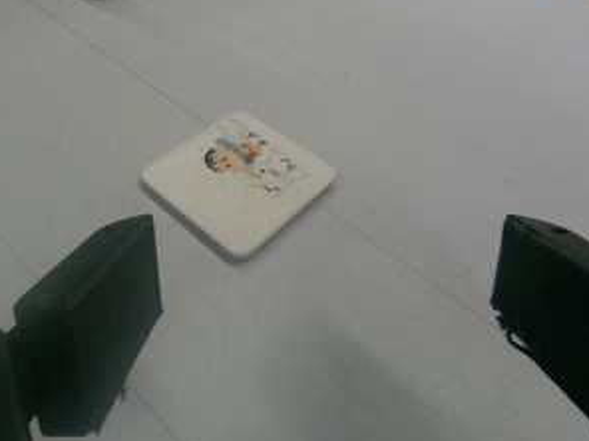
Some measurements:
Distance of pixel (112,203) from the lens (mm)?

Approx. 164 millimeters.

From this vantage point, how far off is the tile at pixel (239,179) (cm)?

Approx. 16.9 centimeters.

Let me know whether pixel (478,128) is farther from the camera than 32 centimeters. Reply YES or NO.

NO.

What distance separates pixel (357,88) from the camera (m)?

Approx. 0.222 meters.

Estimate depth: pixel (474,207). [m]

Approx. 0.180 meters.

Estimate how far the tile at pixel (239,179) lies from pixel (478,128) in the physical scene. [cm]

Approx. 12.3 centimeters.

